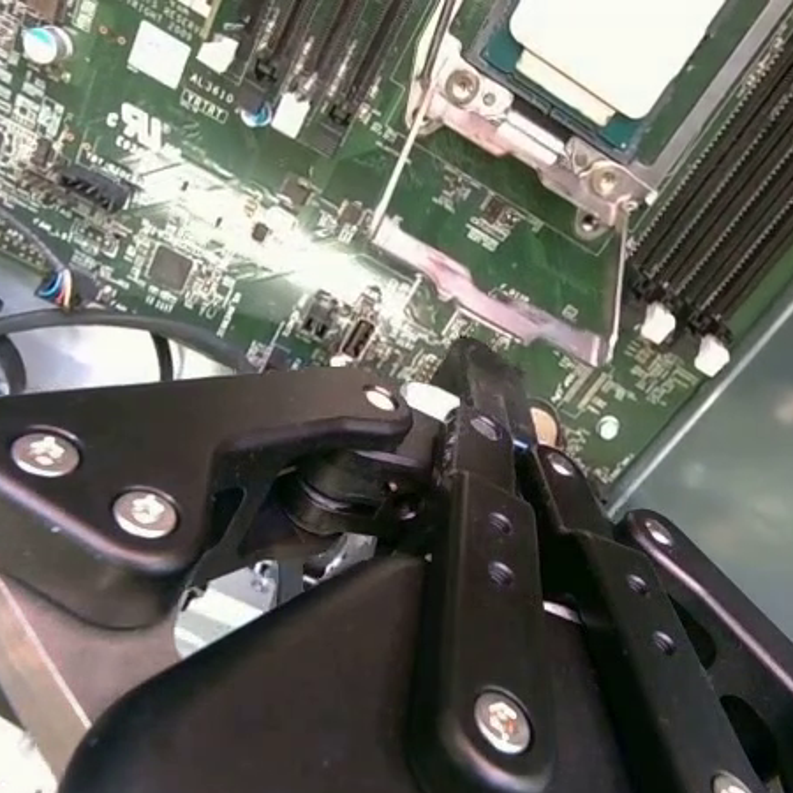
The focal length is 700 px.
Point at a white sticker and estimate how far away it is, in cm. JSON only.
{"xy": [159, 53], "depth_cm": 18.1}
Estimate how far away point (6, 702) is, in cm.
7.2
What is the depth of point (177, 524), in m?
0.07
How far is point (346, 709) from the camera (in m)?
0.06
